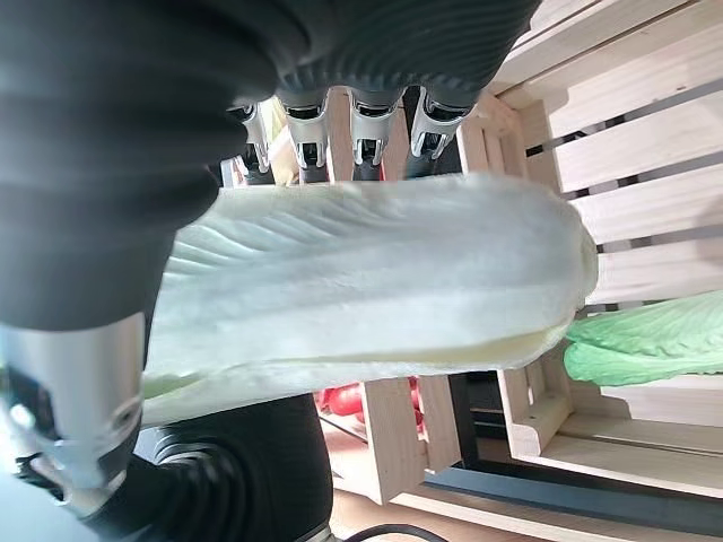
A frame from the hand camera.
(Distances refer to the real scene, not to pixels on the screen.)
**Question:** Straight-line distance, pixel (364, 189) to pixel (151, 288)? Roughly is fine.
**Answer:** 6 centimeters.

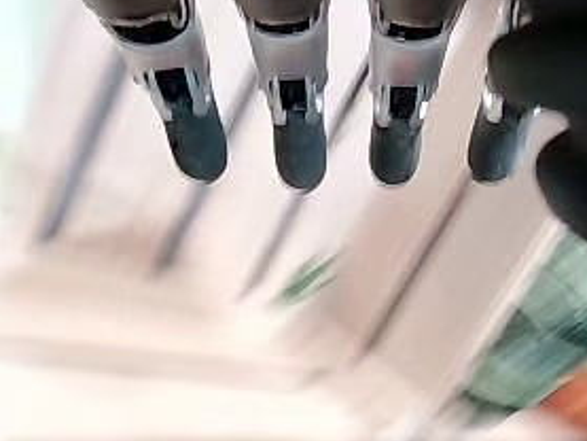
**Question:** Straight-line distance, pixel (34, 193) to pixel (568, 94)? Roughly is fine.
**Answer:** 35 centimeters.

